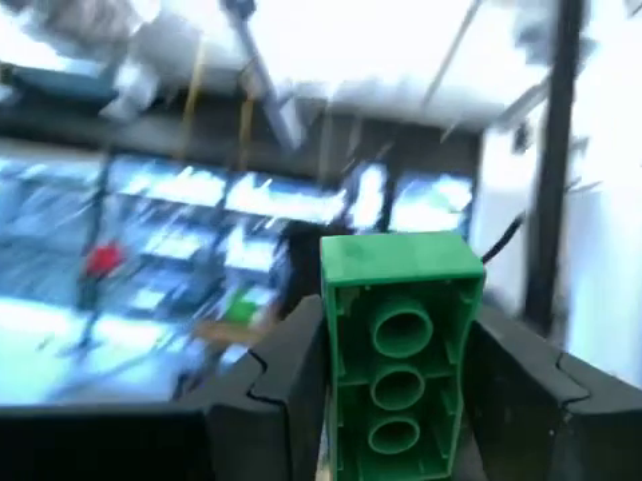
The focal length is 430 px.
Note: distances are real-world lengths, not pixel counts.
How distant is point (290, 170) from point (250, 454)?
14.517 feet

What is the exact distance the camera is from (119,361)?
3.87m

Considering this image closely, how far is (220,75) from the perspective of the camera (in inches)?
170.94

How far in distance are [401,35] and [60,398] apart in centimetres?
345.6

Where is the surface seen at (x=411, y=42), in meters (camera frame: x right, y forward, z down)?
(0.670, 3.151, -1.465)

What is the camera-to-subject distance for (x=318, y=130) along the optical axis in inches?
173.89

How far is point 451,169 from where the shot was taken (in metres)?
4.27

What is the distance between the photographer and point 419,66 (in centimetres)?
343.4

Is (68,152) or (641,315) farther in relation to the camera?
(68,152)

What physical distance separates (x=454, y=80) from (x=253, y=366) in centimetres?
390.7

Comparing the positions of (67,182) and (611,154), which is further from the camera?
(67,182)

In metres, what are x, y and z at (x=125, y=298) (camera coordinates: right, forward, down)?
(-1.928, 4.446, 0.578)

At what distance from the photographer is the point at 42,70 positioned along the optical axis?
431.0 centimetres

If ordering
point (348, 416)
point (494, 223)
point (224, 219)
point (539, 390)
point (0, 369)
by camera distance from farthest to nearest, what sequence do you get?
point (224, 219)
point (494, 223)
point (0, 369)
point (348, 416)
point (539, 390)

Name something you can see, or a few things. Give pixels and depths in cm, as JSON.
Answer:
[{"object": "brick", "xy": [397, 350], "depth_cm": 8.8}]

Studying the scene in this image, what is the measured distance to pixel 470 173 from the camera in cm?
424.0

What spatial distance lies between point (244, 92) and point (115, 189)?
1.63m

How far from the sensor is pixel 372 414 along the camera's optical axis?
100mm
